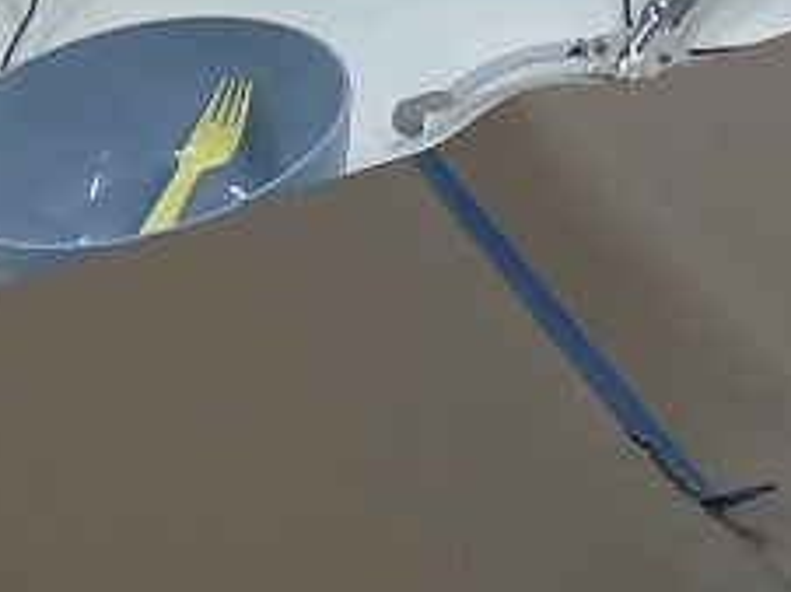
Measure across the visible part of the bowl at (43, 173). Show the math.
True size ≈ 8.7 cm
Edge pixels: (101, 32), (155, 199)
Size in the image = √((155 − 101)² + (199 − 32)²) = 176 px
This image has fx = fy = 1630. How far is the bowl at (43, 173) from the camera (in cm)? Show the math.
Depth = focal length × true size ÷ size in the image = 1630 × 8.7 ÷ 176 = 80.6 cm
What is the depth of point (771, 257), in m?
0.546
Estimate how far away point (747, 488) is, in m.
0.463
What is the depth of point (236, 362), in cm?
56.3
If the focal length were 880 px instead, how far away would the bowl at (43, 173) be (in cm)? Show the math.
Depth = focal length × true size ÷ size in the image = 880 × 8.7 ÷ 176 = 43.5 cm
